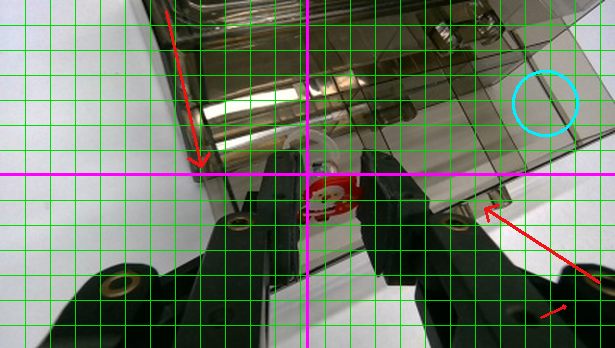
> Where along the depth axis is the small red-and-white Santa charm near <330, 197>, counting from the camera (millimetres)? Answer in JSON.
{"value_mm": 104}
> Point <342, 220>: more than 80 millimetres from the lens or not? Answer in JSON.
{"value": true}
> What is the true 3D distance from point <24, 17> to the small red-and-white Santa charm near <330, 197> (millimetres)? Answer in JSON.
{"value_mm": 208}
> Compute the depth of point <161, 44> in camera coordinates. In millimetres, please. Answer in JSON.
{"value_mm": 75}
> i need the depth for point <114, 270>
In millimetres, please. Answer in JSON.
{"value_mm": 62}
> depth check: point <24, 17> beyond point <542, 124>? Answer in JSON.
{"value": false}
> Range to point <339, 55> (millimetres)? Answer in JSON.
{"value_mm": 114}
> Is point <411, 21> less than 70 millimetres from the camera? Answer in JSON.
{"value": false}
